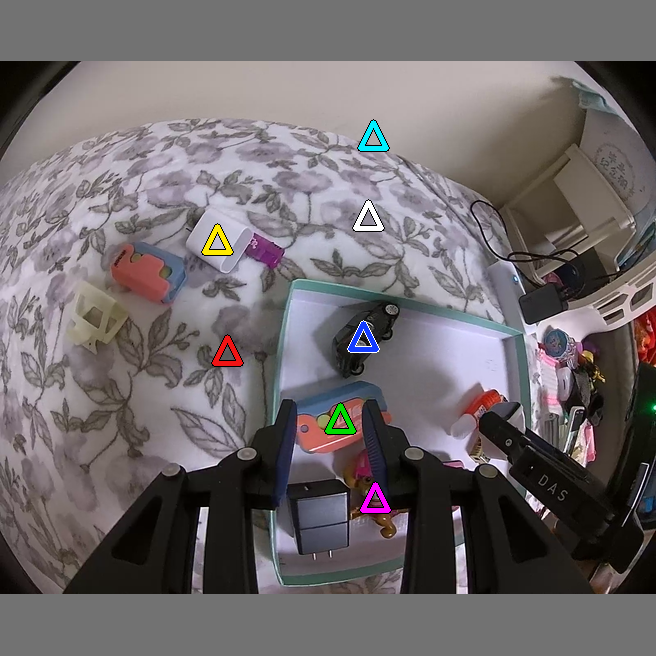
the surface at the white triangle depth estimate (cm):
26.1
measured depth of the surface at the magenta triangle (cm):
14.9
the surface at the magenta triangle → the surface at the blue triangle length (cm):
11.7
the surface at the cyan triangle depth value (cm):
31.5
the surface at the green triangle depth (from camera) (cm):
16.8
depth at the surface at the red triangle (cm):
18.1
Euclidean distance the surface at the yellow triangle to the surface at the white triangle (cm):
17.3
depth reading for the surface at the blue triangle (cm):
18.2
